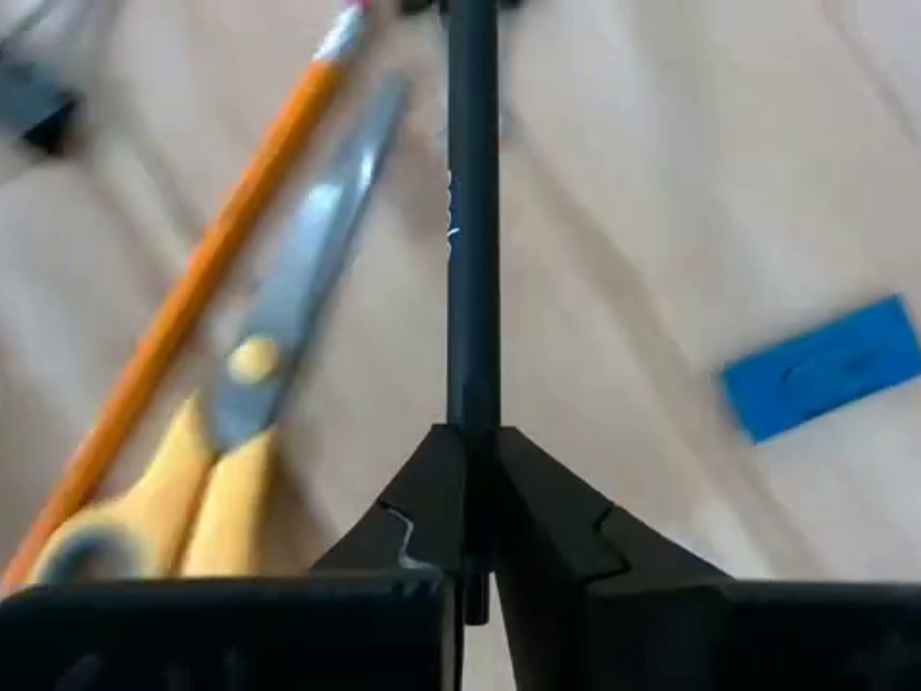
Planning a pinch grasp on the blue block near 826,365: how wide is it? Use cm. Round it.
2 cm.
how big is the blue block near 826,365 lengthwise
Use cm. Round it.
5 cm.
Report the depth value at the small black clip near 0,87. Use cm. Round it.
15 cm.
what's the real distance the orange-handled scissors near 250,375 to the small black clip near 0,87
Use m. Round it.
0.10 m.
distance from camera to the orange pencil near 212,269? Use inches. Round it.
6 in.
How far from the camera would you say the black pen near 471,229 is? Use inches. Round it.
4 in.
